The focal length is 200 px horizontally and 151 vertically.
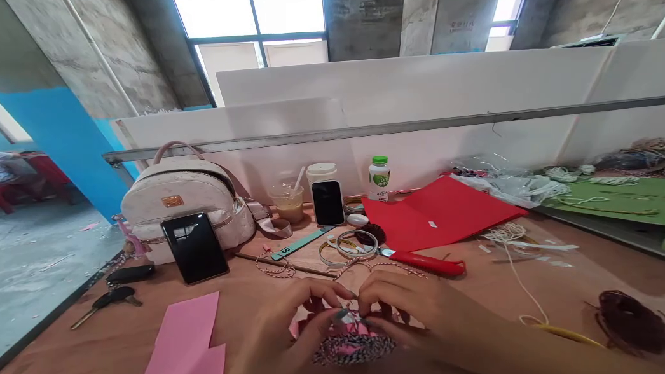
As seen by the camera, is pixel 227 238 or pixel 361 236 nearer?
pixel 227 238

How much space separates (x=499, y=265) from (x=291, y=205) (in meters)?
0.445

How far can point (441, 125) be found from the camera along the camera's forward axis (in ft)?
2.025

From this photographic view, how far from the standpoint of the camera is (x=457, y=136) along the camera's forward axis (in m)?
0.744

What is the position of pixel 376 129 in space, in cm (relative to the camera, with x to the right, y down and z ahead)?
(11.4, -20.1, 53.2)

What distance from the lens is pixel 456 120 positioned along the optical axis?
0.624 m

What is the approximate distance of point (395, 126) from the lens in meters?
0.552

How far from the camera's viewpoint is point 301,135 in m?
0.514

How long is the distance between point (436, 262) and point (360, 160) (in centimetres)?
40.6

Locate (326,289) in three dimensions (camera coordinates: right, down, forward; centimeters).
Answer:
(-0.7, 13.2, 20.4)

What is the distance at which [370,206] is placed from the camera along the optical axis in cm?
62.6

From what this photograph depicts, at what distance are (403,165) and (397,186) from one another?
10.3 centimetres

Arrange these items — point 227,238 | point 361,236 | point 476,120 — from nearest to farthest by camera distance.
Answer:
point 227,238, point 361,236, point 476,120

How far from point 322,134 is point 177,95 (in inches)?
147.14

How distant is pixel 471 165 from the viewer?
69.4 centimetres

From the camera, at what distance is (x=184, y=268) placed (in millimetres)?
362

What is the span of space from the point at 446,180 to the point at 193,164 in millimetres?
708

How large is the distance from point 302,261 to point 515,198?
0.562 meters

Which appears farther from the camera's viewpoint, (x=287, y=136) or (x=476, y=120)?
(x=476, y=120)

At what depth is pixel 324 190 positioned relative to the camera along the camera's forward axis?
34.03 inches

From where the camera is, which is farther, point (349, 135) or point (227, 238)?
point (349, 135)

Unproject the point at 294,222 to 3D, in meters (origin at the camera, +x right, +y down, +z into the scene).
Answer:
(-0.106, 0.127, 0.550)

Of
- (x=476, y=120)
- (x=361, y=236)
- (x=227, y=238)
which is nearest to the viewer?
(x=227, y=238)
